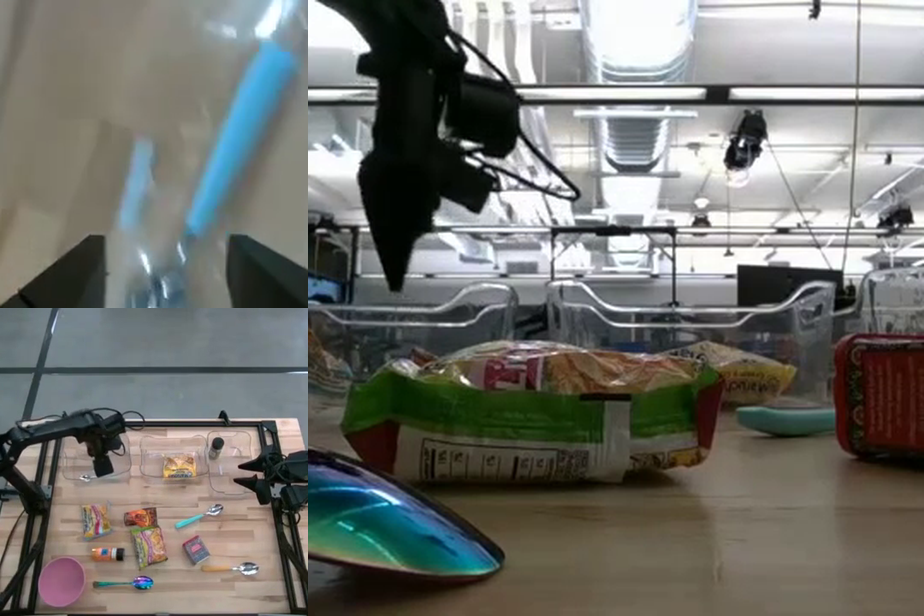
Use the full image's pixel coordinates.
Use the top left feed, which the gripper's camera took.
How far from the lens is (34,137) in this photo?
0.685 feet

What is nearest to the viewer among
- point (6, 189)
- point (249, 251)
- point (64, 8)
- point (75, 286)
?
point (75, 286)

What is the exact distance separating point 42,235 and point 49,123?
58 mm

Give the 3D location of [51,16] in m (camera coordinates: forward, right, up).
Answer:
(0.193, -0.044, 0.059)

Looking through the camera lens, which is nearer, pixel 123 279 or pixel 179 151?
pixel 179 151

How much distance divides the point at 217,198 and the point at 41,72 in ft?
0.329

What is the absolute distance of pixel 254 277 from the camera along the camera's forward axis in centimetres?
8.8

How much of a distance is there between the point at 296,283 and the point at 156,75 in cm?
13.6

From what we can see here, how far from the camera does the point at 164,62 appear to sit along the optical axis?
7.84 inches

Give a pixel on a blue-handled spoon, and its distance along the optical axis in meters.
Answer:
(216,191), 0.217 meters

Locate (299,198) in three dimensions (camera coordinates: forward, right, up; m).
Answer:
(0.219, 0.069, -0.021)

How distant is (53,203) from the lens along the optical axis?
0.219 metres

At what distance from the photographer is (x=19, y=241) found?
8.87 inches

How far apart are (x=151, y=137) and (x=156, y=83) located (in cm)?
2.5

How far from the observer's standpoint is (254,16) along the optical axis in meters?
0.194

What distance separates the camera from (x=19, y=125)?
20.7cm

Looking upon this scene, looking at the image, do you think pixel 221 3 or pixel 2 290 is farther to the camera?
pixel 2 290

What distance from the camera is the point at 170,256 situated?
0.749 ft
